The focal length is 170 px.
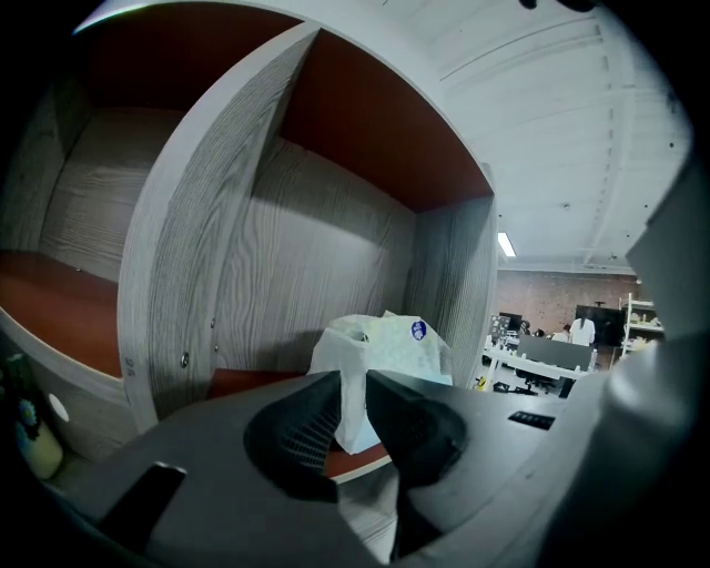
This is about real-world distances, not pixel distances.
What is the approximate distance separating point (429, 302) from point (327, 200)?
19.4 cm

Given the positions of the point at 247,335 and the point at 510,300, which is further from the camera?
the point at 510,300

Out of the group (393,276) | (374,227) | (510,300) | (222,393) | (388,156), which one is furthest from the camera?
(510,300)

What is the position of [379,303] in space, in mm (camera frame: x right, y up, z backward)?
(34, -31, -244)

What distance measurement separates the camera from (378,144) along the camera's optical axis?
15.0 centimetres

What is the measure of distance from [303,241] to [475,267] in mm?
209

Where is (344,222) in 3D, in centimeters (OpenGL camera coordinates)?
(-1.6, 7.8, -20.7)

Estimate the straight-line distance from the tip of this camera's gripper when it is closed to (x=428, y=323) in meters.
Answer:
0.144

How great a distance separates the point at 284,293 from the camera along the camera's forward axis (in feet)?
0.572

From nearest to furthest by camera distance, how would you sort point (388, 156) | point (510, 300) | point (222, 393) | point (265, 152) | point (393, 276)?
point (222, 393), point (265, 152), point (388, 156), point (393, 276), point (510, 300)

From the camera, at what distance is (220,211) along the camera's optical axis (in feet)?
0.255

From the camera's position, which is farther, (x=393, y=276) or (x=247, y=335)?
(x=393, y=276)

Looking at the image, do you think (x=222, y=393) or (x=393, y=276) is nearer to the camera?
(x=222, y=393)

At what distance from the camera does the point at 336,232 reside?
20.2cm

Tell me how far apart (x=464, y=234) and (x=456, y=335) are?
0.133m

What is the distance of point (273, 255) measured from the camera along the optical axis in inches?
6.52

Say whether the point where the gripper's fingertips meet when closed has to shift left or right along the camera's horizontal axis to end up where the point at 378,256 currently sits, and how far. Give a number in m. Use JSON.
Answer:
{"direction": "right", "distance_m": 0.024}

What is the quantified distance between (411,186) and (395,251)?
0.320 feet

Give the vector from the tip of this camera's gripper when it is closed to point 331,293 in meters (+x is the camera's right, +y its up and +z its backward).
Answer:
(-0.040, 0.040, -0.094)

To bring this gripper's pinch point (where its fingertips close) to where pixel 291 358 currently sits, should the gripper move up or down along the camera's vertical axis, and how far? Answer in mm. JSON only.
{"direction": "down", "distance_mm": 37}

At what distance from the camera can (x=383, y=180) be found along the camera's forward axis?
210 mm

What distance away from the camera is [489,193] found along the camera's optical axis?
168 millimetres

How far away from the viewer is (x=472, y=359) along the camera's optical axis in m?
0.163

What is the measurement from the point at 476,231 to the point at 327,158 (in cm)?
21.3

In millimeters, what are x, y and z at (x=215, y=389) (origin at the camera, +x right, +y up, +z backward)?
(-141, -107, -120)

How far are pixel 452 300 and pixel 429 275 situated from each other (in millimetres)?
50

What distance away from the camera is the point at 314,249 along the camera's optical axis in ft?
0.620
